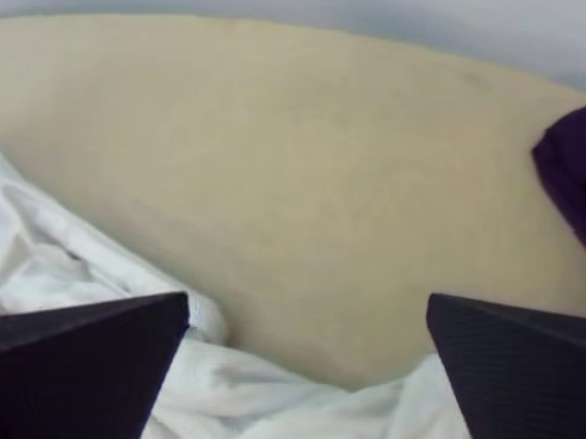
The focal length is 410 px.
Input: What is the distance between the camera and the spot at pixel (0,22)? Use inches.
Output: I'd estimate 20.3 in.
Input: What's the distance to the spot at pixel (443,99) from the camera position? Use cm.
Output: Close to 38.4 cm.
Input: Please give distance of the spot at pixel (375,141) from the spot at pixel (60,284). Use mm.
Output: Looks like 281 mm.
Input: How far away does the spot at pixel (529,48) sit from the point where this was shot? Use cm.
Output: Depth: 43.9 cm.
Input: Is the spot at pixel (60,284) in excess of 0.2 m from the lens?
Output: yes
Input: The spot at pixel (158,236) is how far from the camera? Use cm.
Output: It's about 30.7 cm away.
